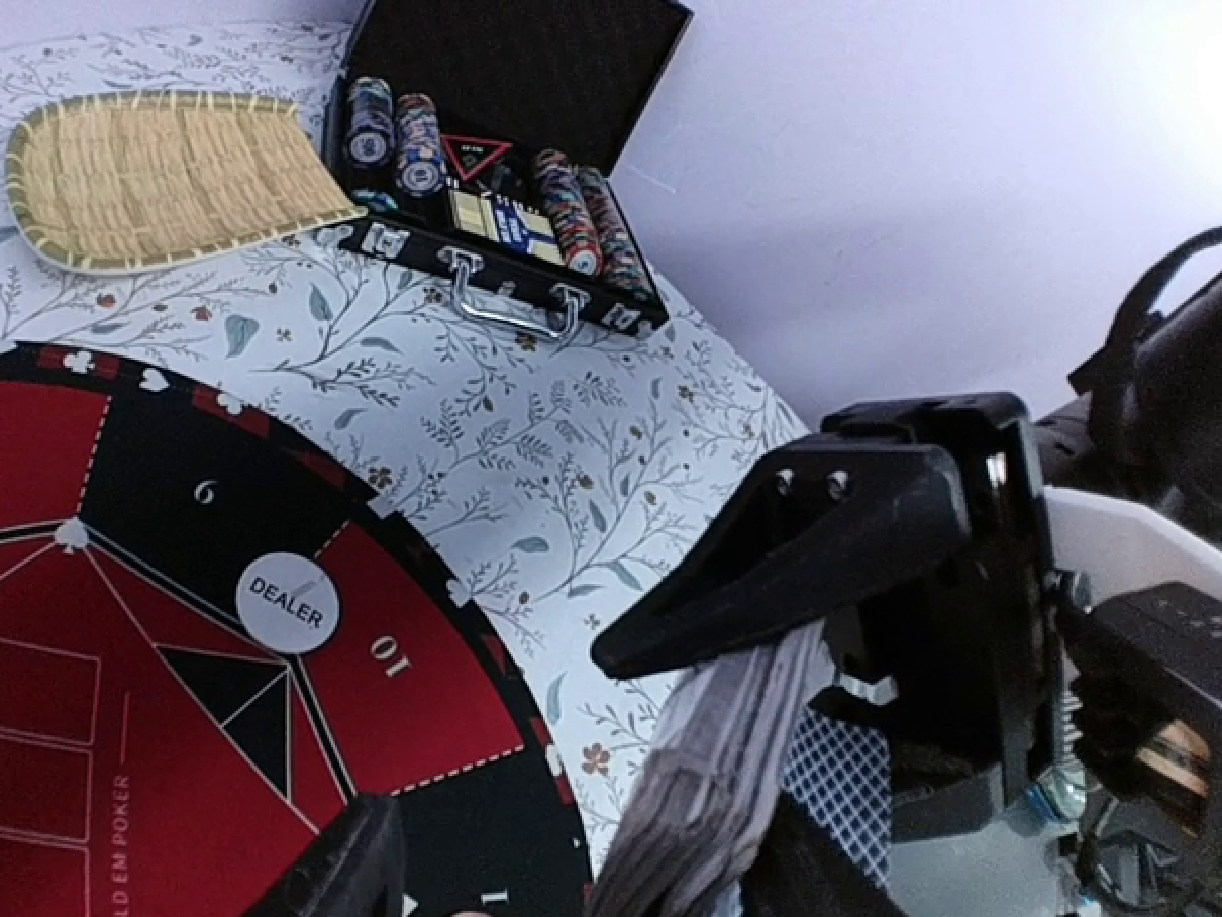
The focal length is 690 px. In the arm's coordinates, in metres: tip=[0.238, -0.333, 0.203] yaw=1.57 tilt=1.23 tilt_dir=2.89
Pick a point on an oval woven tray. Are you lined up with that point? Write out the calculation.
Oval woven tray: at (162, 178)
Where the gripper would land if lowered vertically: (572, 824)
Offset right in the image ≈ -0.186 m
Offset up in the image ≈ 0.343 m
Image right, in the arm's axes = (cos(yaw), sin(yaw)) = (cos(1.57), sin(1.57)) = (0.001, 1.000)
Image up, in the arm's axes = (-sin(yaw), cos(yaw)) = (-1.000, 0.001)
Move = offset right × image right + offset up × image up = -0.186 × (0.001, 1.000) + 0.343 × (-1.000, 0.001) = (-0.343, -0.186) m
New position = tip + move = (0.238, -0.333) + (-0.343, -0.186) = (-0.105, -0.519) m
Distance to move = √((-0.343)² + (-0.186)²) = 0.390 m
Lined up (within 0.02 m)? 0.390 ≥ 0.02, so no
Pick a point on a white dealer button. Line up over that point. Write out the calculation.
White dealer button: at (289, 604)
Where the gripper would land if lowered vertically: (572, 824)
Offset right in the image ≈ -0.020 m
Offset up in the image ≈ 0.117 m
Image right, in the arm's axes = (cos(yaw), sin(yaw)) = (cos(1.57), sin(1.57)) = (0.001, 1.000)
Image up, in the arm's axes = (-sin(yaw), cos(yaw)) = (-1.000, 0.001)
Move = offset right × image right + offset up × image up = -0.020 × (0.001, 1.000) + 0.117 × (-1.000, 0.001) = (-0.117, -0.020) m
New position = tip + move = (0.238, -0.333) + (-0.117, -0.020) = (0.121, -0.353) m
Distance to move = √((-0.117)² + (-0.020)²) = 0.119 m
Lined up before moving (within 0.02 m)? 0.119 ≥ 0.02, so no
